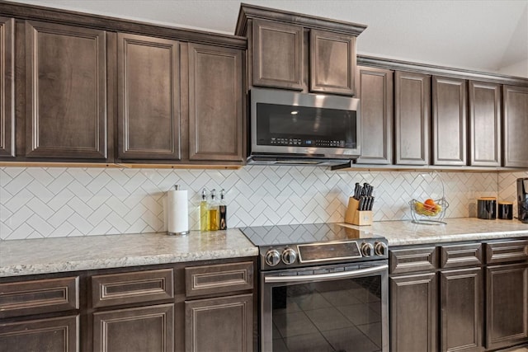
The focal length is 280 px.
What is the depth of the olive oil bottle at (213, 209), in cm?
215.8
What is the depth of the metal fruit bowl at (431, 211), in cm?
257.7
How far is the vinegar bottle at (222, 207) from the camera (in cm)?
216.6
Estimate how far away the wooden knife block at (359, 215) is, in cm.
236.5
